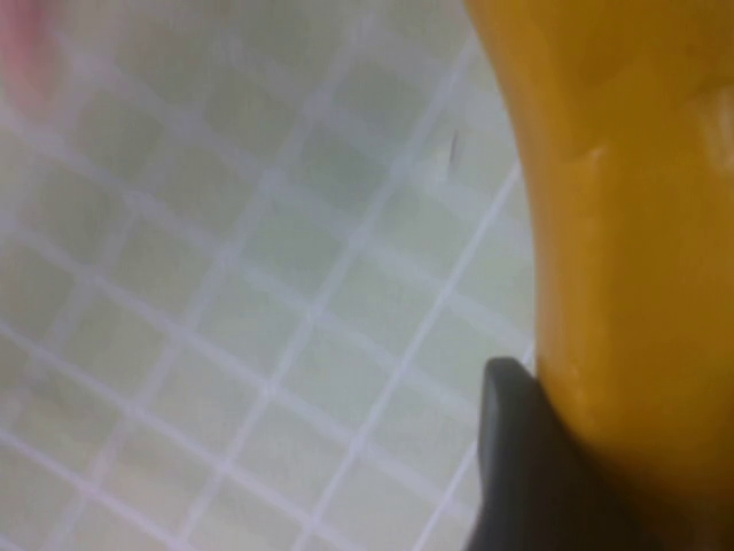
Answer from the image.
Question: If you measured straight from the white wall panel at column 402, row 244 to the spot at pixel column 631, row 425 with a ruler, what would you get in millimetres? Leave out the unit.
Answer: not visible

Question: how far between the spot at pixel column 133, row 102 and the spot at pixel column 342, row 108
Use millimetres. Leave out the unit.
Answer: 101

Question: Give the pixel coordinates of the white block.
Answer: no white block visible

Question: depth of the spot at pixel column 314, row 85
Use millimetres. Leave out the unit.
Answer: 342

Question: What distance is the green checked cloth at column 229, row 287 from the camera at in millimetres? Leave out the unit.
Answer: 337

